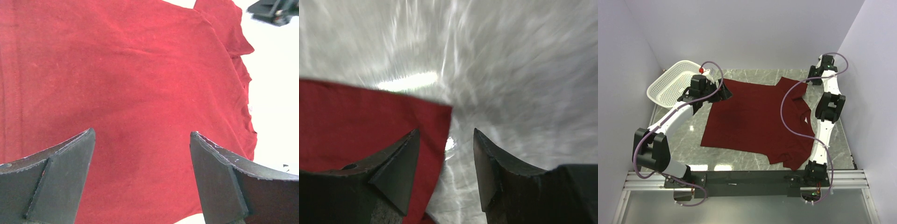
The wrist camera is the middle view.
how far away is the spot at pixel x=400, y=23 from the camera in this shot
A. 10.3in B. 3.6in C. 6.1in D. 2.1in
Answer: C. 6.1in
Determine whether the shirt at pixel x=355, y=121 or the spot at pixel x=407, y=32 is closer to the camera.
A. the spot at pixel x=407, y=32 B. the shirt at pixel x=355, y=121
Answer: A. the spot at pixel x=407, y=32
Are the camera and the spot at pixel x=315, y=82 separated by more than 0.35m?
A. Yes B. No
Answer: B. No
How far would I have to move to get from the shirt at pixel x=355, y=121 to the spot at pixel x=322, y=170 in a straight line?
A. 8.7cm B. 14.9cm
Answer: A. 8.7cm
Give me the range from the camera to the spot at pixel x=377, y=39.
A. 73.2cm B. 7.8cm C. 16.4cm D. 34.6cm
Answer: C. 16.4cm
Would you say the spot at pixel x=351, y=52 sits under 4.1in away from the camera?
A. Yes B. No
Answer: B. No
